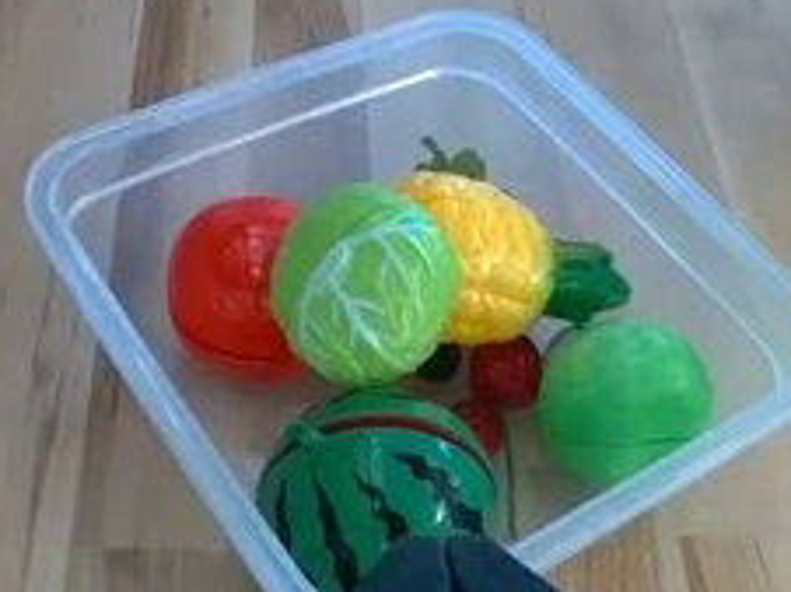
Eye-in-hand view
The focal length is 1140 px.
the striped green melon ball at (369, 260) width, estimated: 1.8 inches
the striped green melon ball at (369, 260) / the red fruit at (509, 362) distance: 3.6 inches
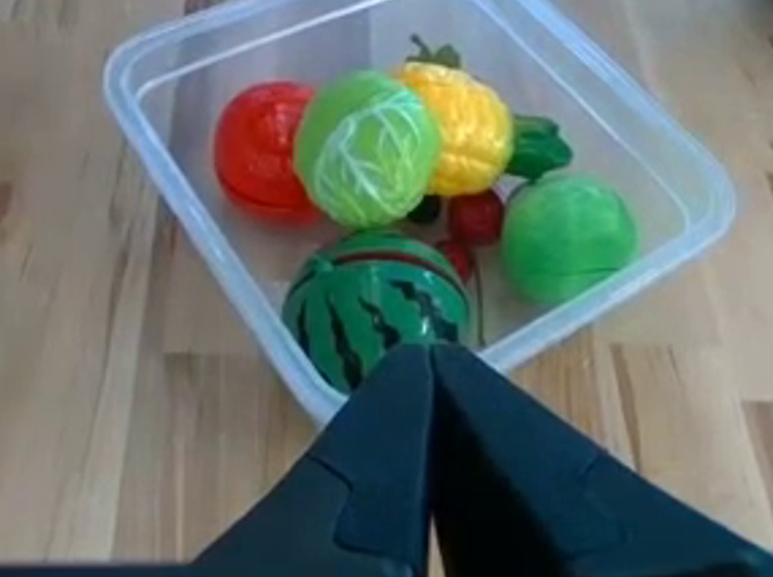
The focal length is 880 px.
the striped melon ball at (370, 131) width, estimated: 1.8 inches
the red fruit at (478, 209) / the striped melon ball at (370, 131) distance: 3.6 inches
